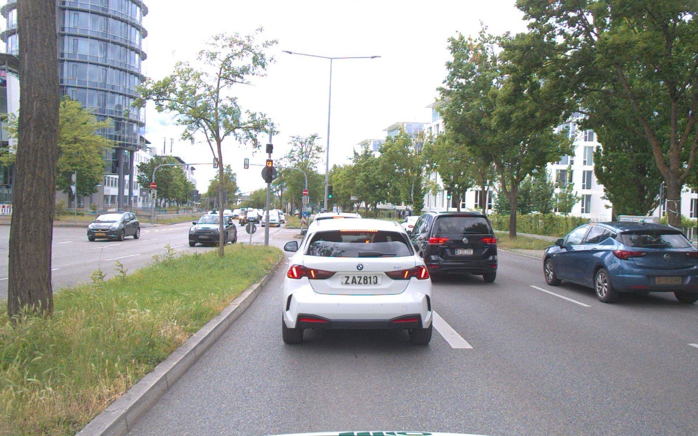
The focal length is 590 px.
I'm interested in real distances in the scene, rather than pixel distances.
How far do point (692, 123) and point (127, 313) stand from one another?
16.6m

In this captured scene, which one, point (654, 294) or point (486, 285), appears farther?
point (486, 285)

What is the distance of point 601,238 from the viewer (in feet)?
37.9

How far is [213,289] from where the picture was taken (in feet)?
33.4

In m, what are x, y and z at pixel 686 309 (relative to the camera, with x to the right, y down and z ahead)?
(5.70, 1.56, 10.09)

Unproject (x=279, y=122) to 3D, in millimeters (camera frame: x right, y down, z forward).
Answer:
(-2002, -2330, 15702)

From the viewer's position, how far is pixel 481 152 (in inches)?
1266

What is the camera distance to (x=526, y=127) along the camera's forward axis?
20164 mm

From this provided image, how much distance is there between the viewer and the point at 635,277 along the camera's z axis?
1006 centimetres

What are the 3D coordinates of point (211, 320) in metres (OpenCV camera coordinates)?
(-1.88, 1.33, 7.70)

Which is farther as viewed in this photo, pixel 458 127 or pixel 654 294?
pixel 458 127

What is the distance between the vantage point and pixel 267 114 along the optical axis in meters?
16.0

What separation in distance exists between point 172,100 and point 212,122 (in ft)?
5.97

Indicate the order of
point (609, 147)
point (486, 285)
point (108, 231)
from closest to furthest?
point (486, 285) → point (108, 231) → point (609, 147)

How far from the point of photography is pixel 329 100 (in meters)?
38.7

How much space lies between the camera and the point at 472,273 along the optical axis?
12.8 m

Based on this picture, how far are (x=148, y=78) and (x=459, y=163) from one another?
1120 inches

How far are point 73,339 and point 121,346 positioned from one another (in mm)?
459

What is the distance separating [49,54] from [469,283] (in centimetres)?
1007

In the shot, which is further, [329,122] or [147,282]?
[329,122]

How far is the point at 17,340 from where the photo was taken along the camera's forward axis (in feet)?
17.0

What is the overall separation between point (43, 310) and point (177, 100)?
1063 centimetres

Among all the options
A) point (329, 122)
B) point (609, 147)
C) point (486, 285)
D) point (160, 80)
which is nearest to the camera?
point (486, 285)
